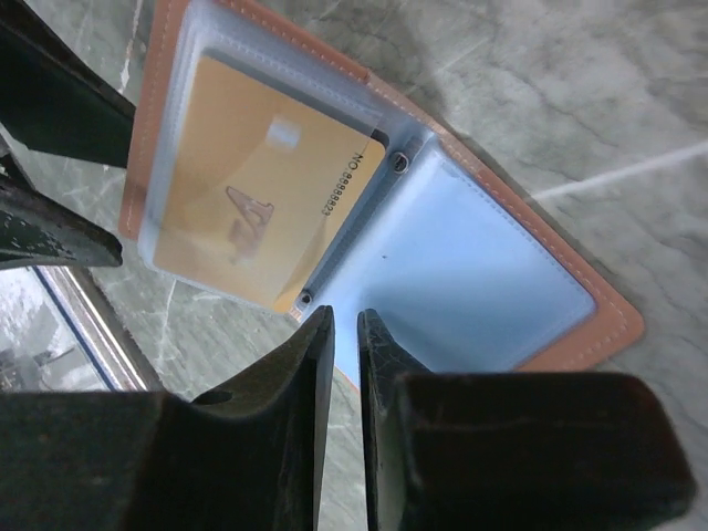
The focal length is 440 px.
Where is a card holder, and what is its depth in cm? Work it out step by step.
Location: (436, 246)
Edges: (142, 97), (594, 363)
Size in pixels = sqrt((594 - 142)**2 + (363 - 97)**2) = 524 px
Real size ~ 15.0 cm
Distance = focal length * real size / size in pixels = 440 * 15.0 / 524 = 12.6 cm
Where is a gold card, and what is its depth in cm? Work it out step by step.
Location: (271, 174)
Edges: (176, 158), (333, 237)
Size in pixels = sqrt((333 - 176)**2 + (237 - 158)**2) = 176 px
Real size ~ 5.2 cm
Distance = focal length * real size / size in pixels = 440 * 5.2 / 176 = 13.0 cm
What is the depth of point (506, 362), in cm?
12.8
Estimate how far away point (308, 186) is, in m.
0.128
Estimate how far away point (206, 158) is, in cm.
12.6
